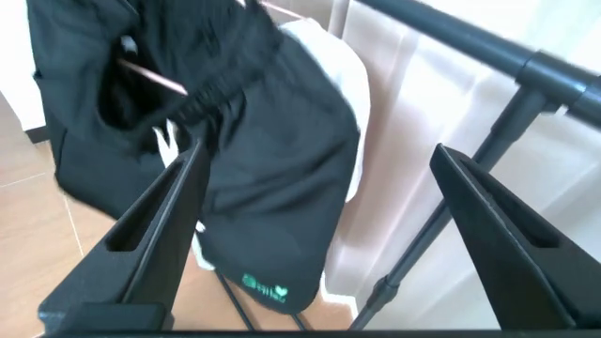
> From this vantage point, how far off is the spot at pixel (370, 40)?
56.9 cm
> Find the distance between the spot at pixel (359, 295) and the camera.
120.9 cm
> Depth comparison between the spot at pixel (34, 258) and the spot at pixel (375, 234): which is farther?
The spot at pixel (34, 258)
